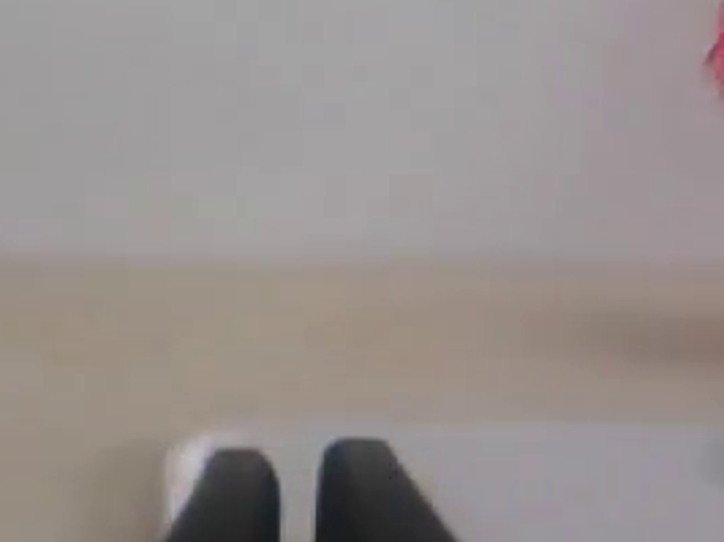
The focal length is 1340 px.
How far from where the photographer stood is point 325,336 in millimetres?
667

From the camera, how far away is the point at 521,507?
0.539 metres

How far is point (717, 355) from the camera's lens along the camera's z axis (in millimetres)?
674

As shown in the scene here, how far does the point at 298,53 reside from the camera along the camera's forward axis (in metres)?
0.675

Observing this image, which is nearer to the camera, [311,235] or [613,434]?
[613,434]

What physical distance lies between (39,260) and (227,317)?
0.376ft

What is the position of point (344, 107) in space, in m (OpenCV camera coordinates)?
(-0.009, -0.085, 0.692)

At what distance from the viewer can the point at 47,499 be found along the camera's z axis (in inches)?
20.74

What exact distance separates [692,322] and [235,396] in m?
0.249

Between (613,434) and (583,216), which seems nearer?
(613,434)

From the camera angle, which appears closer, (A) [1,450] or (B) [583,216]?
(A) [1,450]

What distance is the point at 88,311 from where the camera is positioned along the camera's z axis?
0.675 meters

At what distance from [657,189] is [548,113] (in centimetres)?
7.8

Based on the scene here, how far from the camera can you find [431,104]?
69.6cm

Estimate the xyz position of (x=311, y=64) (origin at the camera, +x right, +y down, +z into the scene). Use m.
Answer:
(-0.026, -0.105, 0.679)

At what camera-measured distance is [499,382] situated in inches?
25.01

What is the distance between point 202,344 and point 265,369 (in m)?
0.038

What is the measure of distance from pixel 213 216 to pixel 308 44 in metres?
0.108

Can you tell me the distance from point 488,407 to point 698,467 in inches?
3.71

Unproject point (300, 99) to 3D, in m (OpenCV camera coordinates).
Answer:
(-0.032, -0.088, 0.687)

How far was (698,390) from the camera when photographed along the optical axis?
2.095 ft
